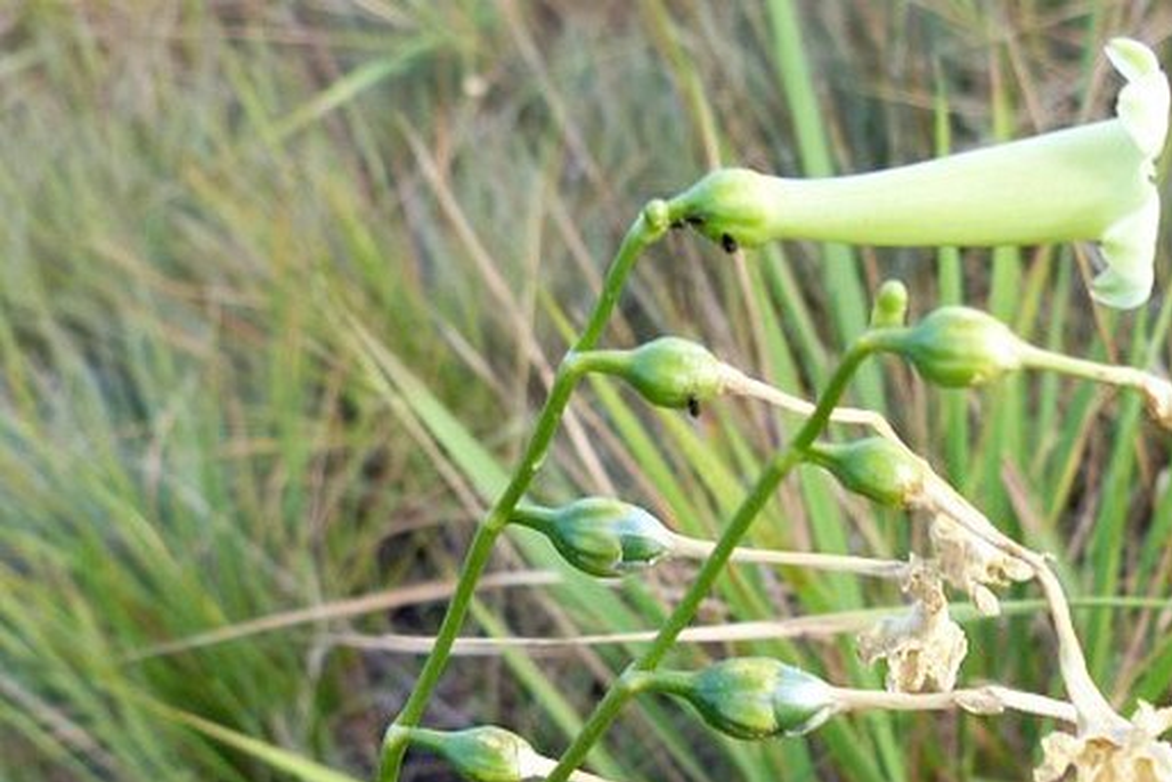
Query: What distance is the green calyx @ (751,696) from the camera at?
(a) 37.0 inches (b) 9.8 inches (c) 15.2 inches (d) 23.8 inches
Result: b
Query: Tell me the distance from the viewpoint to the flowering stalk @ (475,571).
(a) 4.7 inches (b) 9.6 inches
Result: b
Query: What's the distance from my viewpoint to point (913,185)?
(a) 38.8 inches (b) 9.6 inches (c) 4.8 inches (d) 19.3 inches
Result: b
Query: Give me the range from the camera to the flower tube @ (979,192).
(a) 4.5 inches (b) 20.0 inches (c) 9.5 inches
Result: c
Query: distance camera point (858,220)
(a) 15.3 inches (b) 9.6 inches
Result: b
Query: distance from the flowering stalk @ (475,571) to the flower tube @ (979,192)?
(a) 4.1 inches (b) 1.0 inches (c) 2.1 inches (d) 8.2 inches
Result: c
